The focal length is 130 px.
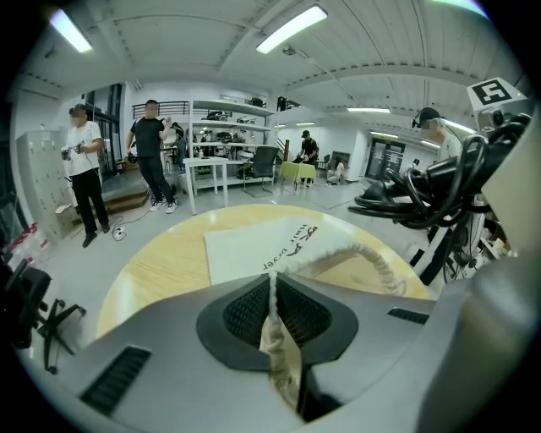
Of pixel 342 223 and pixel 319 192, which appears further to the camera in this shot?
pixel 319 192

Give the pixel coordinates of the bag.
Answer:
[254, 246]

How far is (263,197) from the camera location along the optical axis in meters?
2.662

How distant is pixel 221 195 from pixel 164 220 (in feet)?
3.917

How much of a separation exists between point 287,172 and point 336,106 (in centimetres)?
336.4

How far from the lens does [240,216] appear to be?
1.187ft

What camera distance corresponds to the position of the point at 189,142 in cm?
198.3

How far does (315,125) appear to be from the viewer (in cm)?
519.6

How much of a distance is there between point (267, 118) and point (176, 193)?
3052 millimetres

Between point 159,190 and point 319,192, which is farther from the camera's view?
point 319,192

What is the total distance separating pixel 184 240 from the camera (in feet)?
0.818

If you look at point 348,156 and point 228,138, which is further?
point 348,156

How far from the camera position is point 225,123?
84.82 inches

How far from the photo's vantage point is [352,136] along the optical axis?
14.756ft

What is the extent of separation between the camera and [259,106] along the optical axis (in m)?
2.430

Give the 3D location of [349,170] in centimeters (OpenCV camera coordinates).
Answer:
(352.8, -195.2, 509.8)

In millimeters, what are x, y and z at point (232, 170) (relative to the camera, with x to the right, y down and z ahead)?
(-1079, -1189, 3338)

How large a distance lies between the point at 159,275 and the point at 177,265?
37 mm
